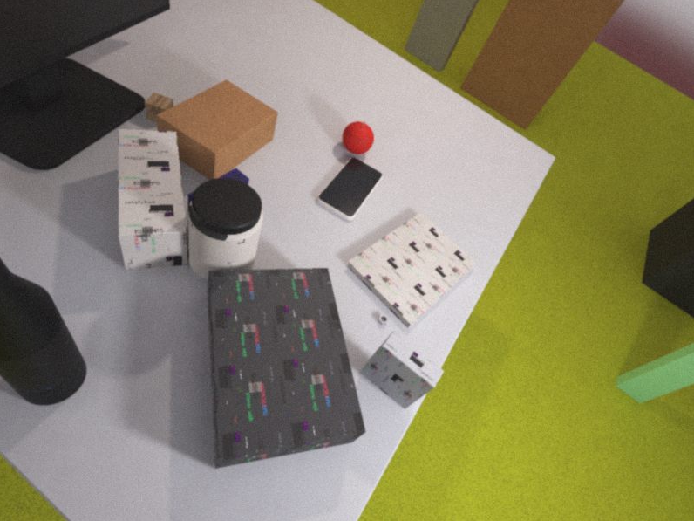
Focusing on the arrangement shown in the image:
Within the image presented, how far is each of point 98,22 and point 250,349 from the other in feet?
1.807

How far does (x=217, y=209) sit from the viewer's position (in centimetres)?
46.3

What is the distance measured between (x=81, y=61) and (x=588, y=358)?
1.706 metres

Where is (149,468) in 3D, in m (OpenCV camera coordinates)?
(-0.194, 0.204, 0.406)

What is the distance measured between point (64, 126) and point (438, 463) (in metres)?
1.126

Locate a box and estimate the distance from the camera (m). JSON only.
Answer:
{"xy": [401, 371], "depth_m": 0.473}

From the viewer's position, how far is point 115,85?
0.686 metres

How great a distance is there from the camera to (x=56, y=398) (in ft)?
1.329

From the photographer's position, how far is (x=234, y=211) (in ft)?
1.534

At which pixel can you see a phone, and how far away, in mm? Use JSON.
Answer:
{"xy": [350, 188], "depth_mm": 710}

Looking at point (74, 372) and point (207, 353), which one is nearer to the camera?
point (74, 372)

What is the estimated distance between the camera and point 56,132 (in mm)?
595

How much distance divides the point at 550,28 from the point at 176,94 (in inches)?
79.58

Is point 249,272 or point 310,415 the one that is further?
point 249,272

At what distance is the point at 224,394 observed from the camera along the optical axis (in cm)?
41.7

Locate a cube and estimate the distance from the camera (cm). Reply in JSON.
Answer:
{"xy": [157, 106], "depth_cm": 65.5}

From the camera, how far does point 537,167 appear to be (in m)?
0.951

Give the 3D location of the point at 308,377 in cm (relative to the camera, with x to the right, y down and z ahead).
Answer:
(-4.2, 12.8, 45.2)

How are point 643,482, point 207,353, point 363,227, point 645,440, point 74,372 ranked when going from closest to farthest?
1. point 74,372
2. point 207,353
3. point 363,227
4. point 643,482
5. point 645,440

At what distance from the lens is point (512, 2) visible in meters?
2.052
